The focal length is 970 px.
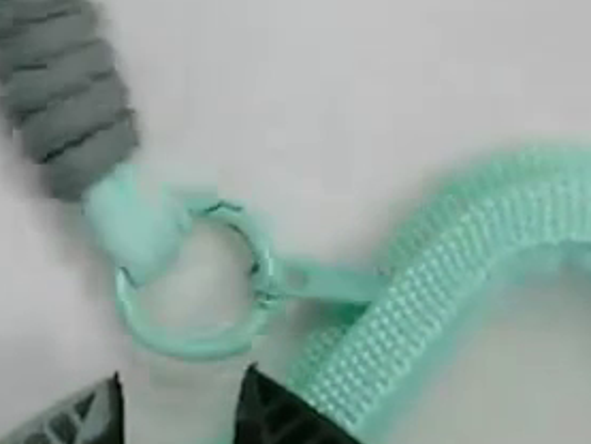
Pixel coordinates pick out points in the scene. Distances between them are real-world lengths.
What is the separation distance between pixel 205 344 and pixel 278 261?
0.019 meters

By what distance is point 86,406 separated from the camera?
0.125 meters

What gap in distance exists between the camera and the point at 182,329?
165 millimetres

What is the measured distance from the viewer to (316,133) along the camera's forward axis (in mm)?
161

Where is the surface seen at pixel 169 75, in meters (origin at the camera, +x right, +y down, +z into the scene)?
(-0.021, -0.024, 0.159)

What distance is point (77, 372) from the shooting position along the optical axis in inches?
6.63

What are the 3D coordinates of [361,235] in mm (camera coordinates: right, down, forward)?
(11, 2, 162)

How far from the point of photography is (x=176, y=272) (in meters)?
0.165

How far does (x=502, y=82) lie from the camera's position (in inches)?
6.23

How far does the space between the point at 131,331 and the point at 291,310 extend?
0.028 meters

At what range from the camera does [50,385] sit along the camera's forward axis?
169 millimetres

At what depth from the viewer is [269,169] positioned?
16.1cm

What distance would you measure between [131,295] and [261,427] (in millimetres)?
51

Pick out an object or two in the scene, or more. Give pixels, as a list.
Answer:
- mint zip (506, 233)
- pull ring (193, 295)
- grey-wrapped cord (52, 43)

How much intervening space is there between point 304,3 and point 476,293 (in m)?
0.053
